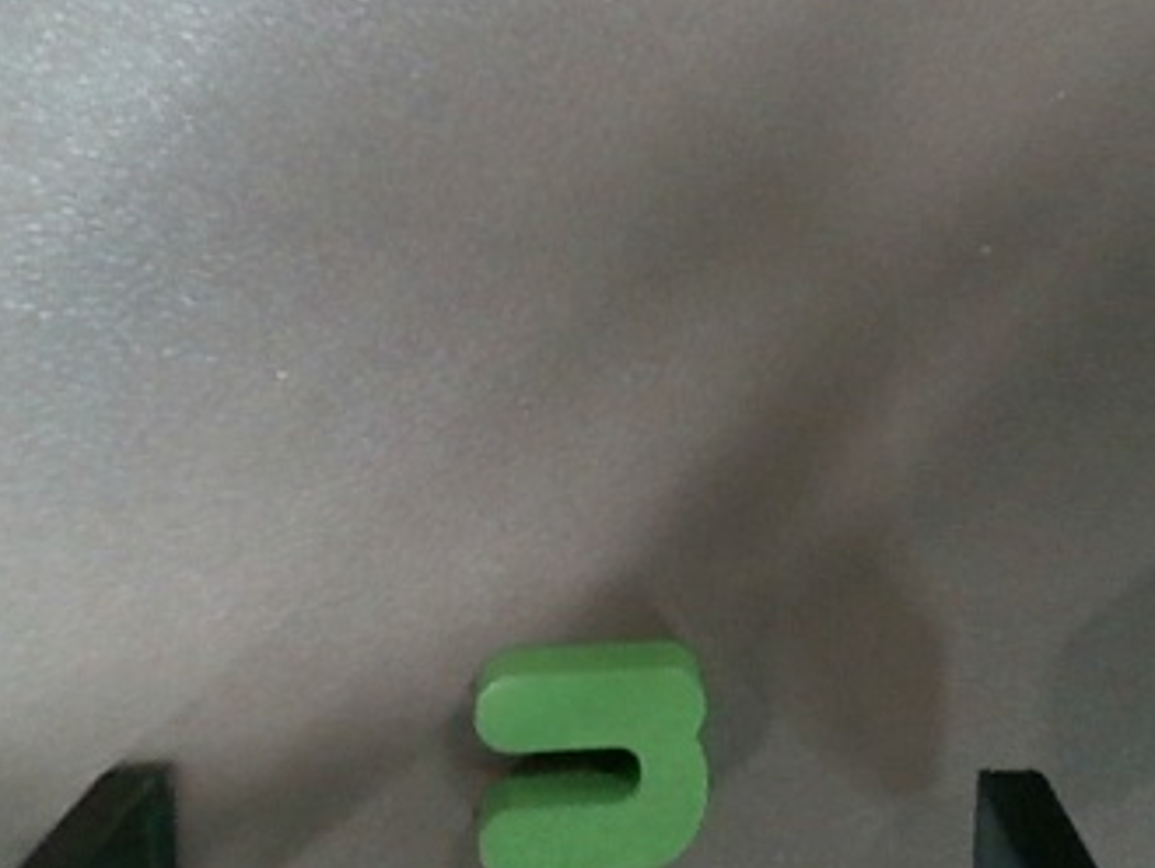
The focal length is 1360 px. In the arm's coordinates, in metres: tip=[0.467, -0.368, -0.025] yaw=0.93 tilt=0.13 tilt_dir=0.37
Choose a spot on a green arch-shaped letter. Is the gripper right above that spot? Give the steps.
Green arch-shaped letter: pixel (589, 761)
Spot straight below the gripper: (580, 797)
Error right in the image ≈ 0.001 m
Error up in the image ≈ 0.012 m
Image right, in the arm's axes = (cos(yaw), sin(yaw)) = (cos(0.93), sin(0.93)) = (0.598, 0.802)
Image up, in the arm's axes = (-sin(yaw), cos(yaw)) = (-0.802, 0.598)
Move = error right × image right + error up × image up = 0.001 × (0.598, 0.802) + 0.012 × (-0.802, 0.598) = (-0.009, 0.008) m
Target = tip + move = (0.467, -0.368) + (-0.009, 0.008) = (0.458, -0.360) m
Length of the move = √((-0.009)² + 0.008²) = 0.012 m
Lined up (within 0.02 m)? 0.012 < 0.02, so yes
